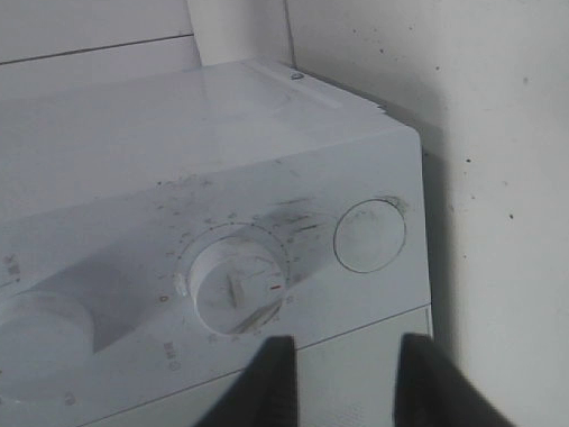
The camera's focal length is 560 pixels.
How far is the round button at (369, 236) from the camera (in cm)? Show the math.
True size ≈ 3.5 cm
Edges: (342, 264), (397, 209)
Apparent size = √((397 − 342)² + (264 − 209)²) = 78 px
Distance from the camera = focal length × true size / apparent size = 560 × 3.5 / 78 = 25.1 cm
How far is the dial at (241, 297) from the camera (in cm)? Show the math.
True size ≈ 3.8 cm
Edges: (214, 242), (257, 327)
Apparent size = √((257 − 214)² + (327 − 242)²) = 95 px
Distance from the camera = focal length × true size / apparent size = 560 × 3.8 / 95 = 22.4 cm
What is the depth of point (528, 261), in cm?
22.0
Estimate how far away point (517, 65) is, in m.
0.20
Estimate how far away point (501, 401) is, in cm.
27.2
